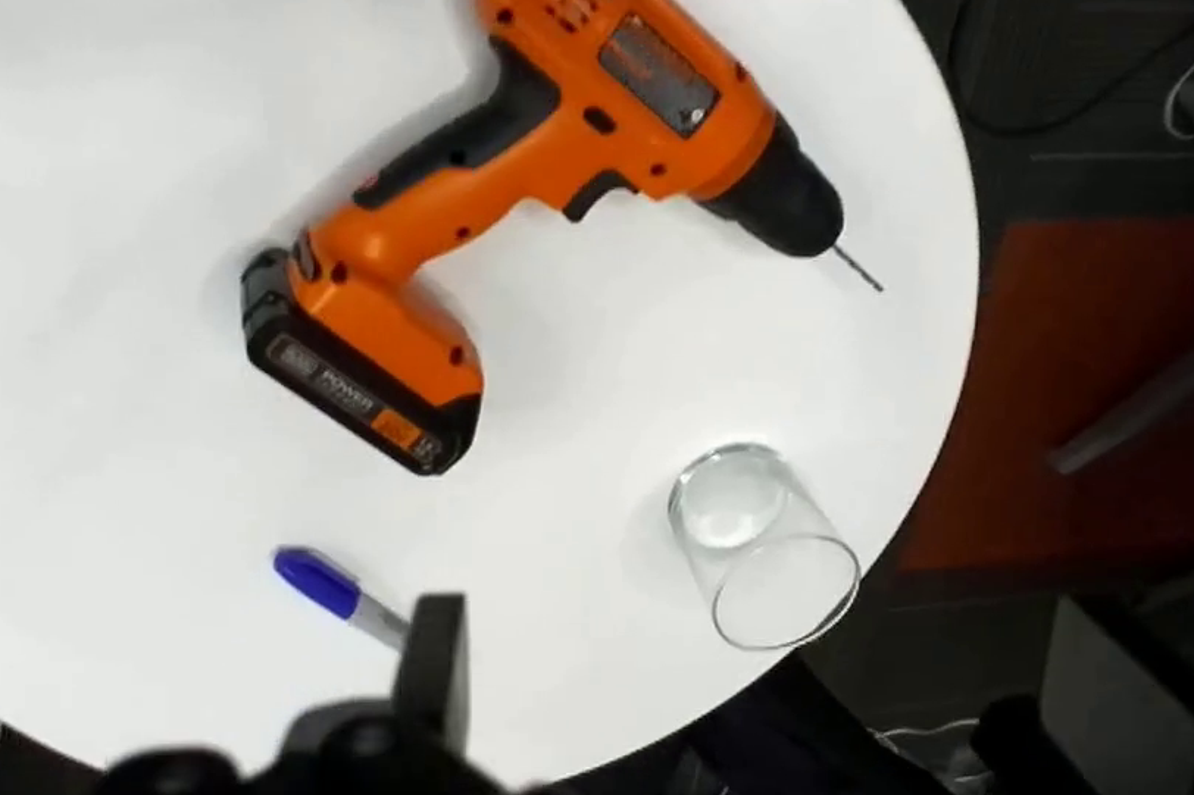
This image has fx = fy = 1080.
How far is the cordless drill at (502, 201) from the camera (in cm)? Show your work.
Physical size ≈ 22.9 cm
Endpoints: (248, 348), (740, 64)
Size in the image = √((740 - 248)² + (348 - 64)²) = 568 px
Distance = focal length × physical size / size in the image = 1080 × 22.9 / 568 = 43.5 cm
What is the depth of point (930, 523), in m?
1.646
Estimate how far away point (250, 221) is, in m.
0.478
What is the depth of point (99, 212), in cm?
46.2
